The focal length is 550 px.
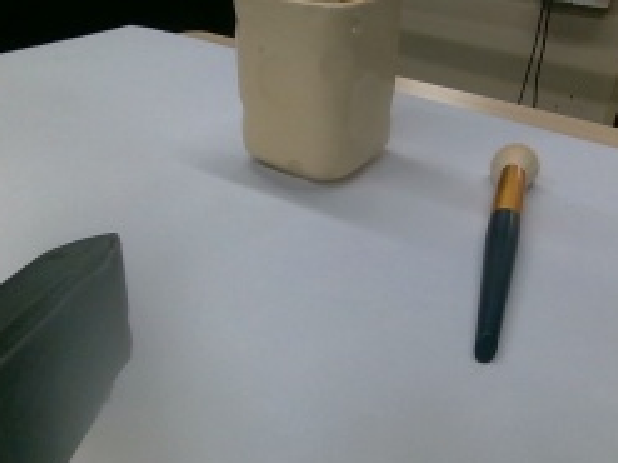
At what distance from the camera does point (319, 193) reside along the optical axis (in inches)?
12.99

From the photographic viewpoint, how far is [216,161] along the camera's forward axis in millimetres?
366

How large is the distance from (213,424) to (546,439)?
0.117 m

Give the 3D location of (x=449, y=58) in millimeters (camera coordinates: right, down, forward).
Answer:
(411, -505, 1557)

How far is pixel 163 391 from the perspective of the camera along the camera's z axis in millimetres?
208

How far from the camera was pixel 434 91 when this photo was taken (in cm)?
55.2

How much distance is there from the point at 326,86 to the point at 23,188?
19.4 centimetres

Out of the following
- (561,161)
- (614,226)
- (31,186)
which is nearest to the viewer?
(614,226)

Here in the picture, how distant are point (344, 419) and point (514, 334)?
0.278ft

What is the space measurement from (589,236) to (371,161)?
0.472 ft

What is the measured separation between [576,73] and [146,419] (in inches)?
58.38

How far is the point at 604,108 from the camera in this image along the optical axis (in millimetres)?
1382

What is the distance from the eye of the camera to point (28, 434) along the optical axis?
0.216 ft

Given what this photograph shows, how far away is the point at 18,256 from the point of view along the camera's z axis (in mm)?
279

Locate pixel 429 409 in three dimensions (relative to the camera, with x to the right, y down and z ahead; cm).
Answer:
(4.4, 6.5, 19.9)

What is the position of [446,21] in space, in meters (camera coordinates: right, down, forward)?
(0.393, -0.599, 1.512)

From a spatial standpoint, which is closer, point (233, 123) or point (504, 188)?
point (504, 188)

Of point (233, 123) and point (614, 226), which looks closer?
point (614, 226)

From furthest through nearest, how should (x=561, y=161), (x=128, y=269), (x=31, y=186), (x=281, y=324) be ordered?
1. (x=561, y=161)
2. (x=31, y=186)
3. (x=128, y=269)
4. (x=281, y=324)

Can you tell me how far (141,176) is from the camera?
1.144ft

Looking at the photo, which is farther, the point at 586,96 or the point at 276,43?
the point at 586,96

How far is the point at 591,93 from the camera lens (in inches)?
54.39

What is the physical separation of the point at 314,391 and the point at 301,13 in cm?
19.1
